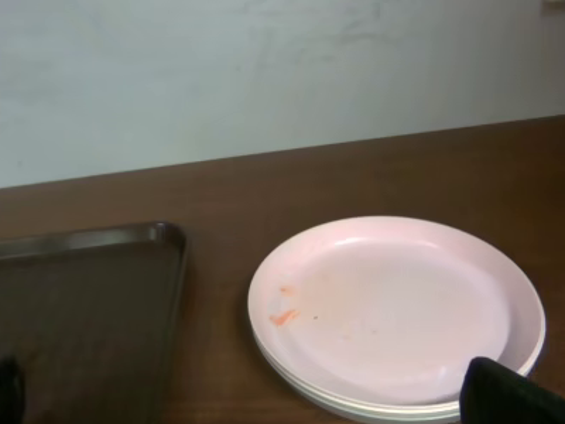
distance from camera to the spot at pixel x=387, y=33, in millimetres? 535 millimetres
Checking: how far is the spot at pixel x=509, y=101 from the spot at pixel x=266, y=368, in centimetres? 46.7 centimetres
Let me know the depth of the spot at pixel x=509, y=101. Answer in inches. 23.1 inches
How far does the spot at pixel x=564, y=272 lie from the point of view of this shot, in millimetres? 362 millimetres
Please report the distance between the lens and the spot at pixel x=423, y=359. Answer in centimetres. 30.0 centimetres
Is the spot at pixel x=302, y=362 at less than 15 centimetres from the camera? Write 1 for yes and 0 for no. 0
